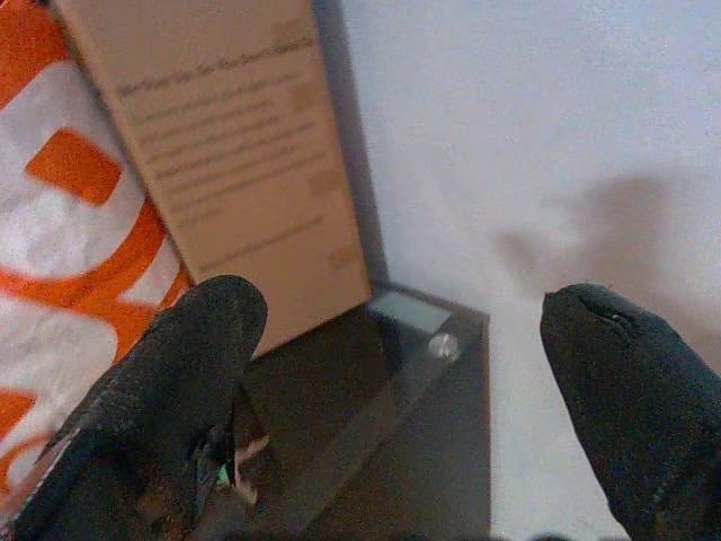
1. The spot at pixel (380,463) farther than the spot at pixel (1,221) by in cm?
6.1 centimetres
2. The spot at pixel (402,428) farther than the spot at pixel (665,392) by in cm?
33.3 centimetres
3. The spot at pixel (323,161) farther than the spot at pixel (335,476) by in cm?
5.6 centimetres
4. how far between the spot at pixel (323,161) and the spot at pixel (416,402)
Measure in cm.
23.1 centimetres
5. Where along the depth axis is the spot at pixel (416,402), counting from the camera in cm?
40.9 centimetres
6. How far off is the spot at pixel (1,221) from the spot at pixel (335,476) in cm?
30.6 centimetres
